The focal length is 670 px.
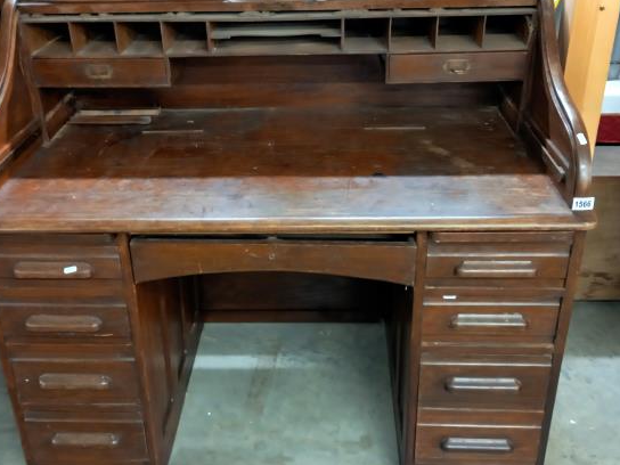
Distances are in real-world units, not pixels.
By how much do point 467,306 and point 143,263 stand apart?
0.73 metres

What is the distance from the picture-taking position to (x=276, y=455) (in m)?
1.91

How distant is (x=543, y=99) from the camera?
1.62m

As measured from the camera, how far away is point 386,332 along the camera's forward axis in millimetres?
2297

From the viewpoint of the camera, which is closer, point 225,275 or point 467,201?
point 467,201

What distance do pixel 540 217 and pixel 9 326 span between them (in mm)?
1215

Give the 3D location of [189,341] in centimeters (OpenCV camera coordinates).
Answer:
(-40, 36, 221)

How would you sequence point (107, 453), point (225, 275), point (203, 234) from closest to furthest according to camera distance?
point (203, 234)
point (107, 453)
point (225, 275)

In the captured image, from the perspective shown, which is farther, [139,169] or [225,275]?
[225,275]

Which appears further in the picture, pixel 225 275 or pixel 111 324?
pixel 225 275

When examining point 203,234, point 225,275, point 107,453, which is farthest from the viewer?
point 225,275

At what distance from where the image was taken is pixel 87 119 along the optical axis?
1.86 metres

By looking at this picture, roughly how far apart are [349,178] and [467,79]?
403mm

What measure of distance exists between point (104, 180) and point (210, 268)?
34 centimetres

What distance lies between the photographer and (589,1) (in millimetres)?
1665

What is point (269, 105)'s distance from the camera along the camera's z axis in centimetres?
195

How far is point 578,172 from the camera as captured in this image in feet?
4.54

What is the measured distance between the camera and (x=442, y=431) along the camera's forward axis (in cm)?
169

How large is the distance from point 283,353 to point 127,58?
1.14 meters

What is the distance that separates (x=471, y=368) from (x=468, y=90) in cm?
80

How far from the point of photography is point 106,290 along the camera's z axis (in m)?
1.51

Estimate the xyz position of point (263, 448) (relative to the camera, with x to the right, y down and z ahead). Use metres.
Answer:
(-0.13, 0.62, 1.94)

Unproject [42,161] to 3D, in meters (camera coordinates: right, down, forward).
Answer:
(-0.67, -0.18, 1.66)
